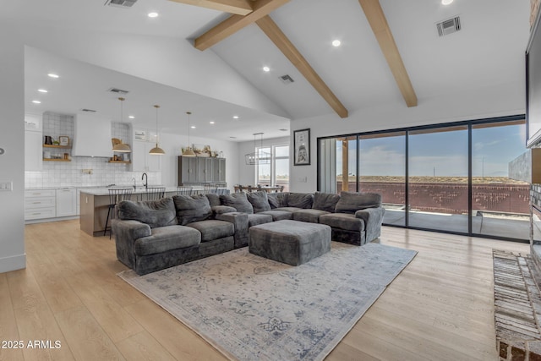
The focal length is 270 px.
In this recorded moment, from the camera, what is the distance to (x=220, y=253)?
12.6ft

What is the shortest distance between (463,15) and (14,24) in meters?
5.74

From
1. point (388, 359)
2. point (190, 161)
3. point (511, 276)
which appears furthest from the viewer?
point (190, 161)

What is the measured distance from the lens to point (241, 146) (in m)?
11.7

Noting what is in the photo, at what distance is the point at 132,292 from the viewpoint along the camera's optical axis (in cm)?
260

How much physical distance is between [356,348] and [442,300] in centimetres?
120

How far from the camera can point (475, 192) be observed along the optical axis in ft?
16.5

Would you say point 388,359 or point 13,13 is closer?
point 388,359

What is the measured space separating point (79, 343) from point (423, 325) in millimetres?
2488

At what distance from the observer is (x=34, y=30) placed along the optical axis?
3.37 m

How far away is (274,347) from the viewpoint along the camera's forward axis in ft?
5.84

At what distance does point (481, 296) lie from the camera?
8.35 ft

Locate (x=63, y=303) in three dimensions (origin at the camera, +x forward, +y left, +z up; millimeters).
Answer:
(2385, 1836, -1089)

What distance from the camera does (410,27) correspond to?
403 cm

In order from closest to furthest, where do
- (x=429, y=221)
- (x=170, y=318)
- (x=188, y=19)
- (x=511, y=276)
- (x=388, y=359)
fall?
(x=388, y=359) → (x=170, y=318) → (x=511, y=276) → (x=188, y=19) → (x=429, y=221)

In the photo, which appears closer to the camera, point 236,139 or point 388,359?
point 388,359

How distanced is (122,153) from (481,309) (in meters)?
8.68

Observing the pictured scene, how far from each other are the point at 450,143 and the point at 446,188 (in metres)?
0.89

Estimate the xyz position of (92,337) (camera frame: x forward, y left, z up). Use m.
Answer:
(1.89, 1.25, -1.11)

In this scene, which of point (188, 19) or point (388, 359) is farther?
point (188, 19)

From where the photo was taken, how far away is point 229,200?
480 cm

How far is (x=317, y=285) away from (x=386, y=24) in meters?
3.73

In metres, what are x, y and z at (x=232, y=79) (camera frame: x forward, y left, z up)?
(5.78, 0.83, 2.18)
